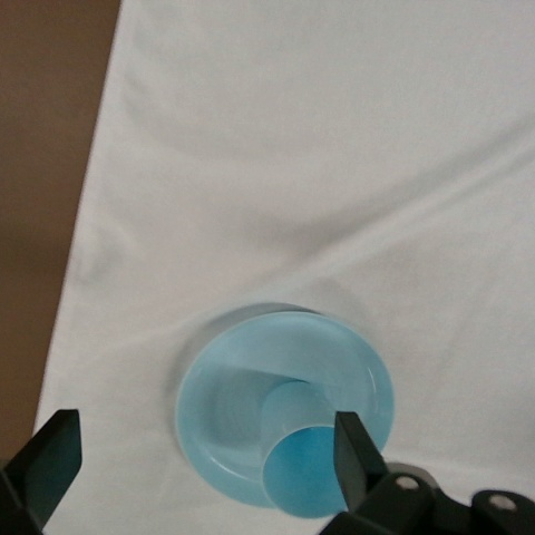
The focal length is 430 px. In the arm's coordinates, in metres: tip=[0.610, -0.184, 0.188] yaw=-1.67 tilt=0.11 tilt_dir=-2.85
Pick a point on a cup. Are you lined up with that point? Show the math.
Cup: pixel (302, 468)
Where the gripper would land: (211, 303)
Offset right in the picture ≈ 0.069 m
Offset up in the picture ≈ -0.125 m
Picture right, in the arm's axes = (cos(yaw), sin(yaw)) = (cos(-1.67), sin(-1.67)) = (-0.099, -0.995)
Picture up, in the arm's axes = (-sin(yaw), cos(yaw)) = (0.995, -0.099)
Move = offset right × picture right + offset up × picture up = 0.069 × (-0.099, -0.995) + (-0.125) × (0.995, -0.099) = (-0.131, -0.056) m
Goal = tip + move = (0.610, -0.184) + (-0.131, -0.056) = (0.479, -0.240) m
Distance to move = √((-0.131)² + (-0.056)²) = 0.142 m
Lined up (within 0.02 m)? 0.142 ≥ 0.02, so no
